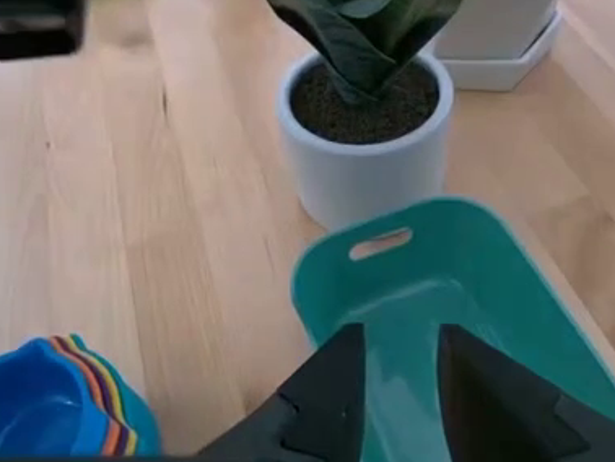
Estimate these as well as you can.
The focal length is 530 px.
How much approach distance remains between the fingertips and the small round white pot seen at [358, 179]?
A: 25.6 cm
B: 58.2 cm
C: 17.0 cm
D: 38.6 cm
C
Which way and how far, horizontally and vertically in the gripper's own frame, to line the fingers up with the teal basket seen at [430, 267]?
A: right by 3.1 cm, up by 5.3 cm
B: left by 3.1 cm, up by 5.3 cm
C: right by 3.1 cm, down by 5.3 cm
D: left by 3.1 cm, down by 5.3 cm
C
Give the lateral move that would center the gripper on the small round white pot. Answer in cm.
left by 0.8 cm
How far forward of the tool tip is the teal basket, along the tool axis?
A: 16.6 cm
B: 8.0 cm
A
